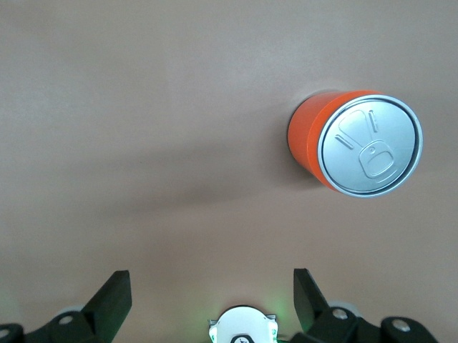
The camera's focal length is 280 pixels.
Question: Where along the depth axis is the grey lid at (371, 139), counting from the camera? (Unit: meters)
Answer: The camera is 0.43 meters from the grey lid at (371, 139).

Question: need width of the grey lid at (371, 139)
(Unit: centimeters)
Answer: That'd be about 16 centimeters.

